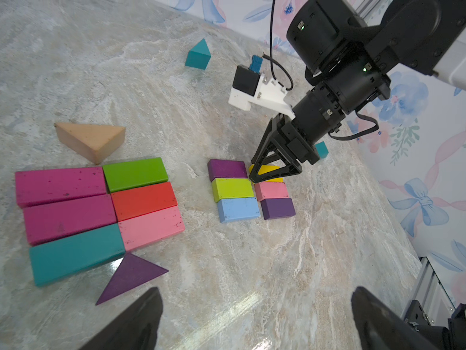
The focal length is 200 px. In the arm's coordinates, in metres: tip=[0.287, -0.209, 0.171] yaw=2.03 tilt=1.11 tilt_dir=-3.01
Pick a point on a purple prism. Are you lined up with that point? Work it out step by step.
Purple prism: pixel (128, 276)
Where the gripper would land, going straight down: (175, 303)
Gap right in the picture ≈ -0.052 m
Gap up in the picture ≈ 0.018 m
Picture right, in the arm's axes = (cos(yaw), sin(yaw)) = (cos(2.03), sin(2.03)) = (-0.443, 0.896)
Picture up, in the arm's axes = (-sin(yaw), cos(yaw)) = (-0.896, -0.443)
Move = gap right × picture right + gap up × picture up = -0.052 × (-0.443, 0.896) + 0.018 × (-0.896, -0.443) = (0.007, -0.055) m
Goal = tip + move = (0.287, -0.209) + (0.007, -0.055) = (0.294, -0.264) m
Length of the move = √(0.007² + (-0.055)²) = 0.055 m
Lined up (within 0.02 m)? 0.055 ≥ 0.02, so no
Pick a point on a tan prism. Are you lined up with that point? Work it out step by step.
Tan prism: pixel (91, 139)
Where the gripper would land, going straight down: (175, 303)
Gap right in the picture ≈ -0.118 m
Gap up in the picture ≈ 0.132 m
Picture right, in the arm's axes = (cos(yaw), sin(yaw)) = (cos(2.03), sin(2.03)) = (-0.443, 0.896)
Picture up, in the arm's axes = (-sin(yaw), cos(yaw)) = (-0.896, -0.443)
Move = gap right × picture right + gap up × picture up = -0.118 × (-0.443, 0.896) + 0.132 × (-0.896, -0.443) = (-0.066, -0.164) m
Goal = tip + move = (0.287, -0.209) + (-0.066, -0.164) = (0.221, -0.373) m
Length of the move = √((-0.066)² + (-0.164)²) = 0.177 m
Lined up (within 0.02 m)? 0.177 ≥ 0.02, so no
